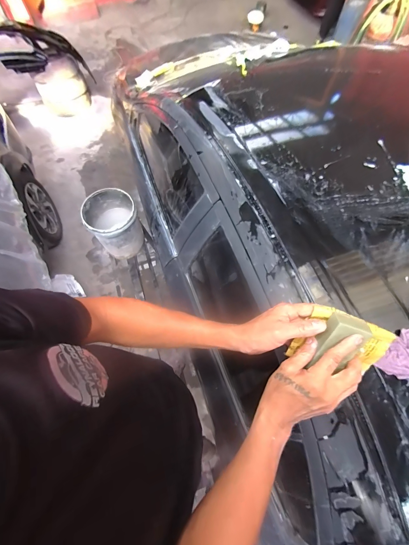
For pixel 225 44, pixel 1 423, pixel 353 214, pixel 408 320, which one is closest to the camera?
pixel 1 423

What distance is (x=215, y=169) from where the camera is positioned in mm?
820

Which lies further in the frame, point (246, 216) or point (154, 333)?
point (246, 216)

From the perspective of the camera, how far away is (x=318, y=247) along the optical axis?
2.159 ft

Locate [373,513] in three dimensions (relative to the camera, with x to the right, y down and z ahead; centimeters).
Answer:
(34.2, 49.1, 50.5)

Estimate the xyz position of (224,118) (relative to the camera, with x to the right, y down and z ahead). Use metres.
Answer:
(0.069, -0.558, 0.912)

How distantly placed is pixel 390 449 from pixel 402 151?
0.812 meters

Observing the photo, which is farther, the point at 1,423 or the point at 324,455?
the point at 324,455

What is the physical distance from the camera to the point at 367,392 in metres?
0.532

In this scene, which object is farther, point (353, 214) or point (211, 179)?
point (211, 179)

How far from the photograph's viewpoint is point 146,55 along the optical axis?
2.098 meters

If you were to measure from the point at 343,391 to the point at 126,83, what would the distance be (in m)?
2.547

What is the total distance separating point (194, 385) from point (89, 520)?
1725 millimetres

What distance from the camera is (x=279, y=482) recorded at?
0.734 metres

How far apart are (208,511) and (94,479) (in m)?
0.200

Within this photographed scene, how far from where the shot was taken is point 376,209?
0.690 m

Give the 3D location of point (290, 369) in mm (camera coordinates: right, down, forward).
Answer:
(126, 143, 367)

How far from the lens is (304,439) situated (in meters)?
0.595

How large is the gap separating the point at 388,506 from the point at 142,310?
643 mm

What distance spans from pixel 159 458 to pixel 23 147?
2.654m

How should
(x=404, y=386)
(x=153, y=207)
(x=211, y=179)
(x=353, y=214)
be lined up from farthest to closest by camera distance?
(x=153, y=207) → (x=211, y=179) → (x=353, y=214) → (x=404, y=386)

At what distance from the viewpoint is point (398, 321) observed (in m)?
0.603

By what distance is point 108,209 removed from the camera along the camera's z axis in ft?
5.043
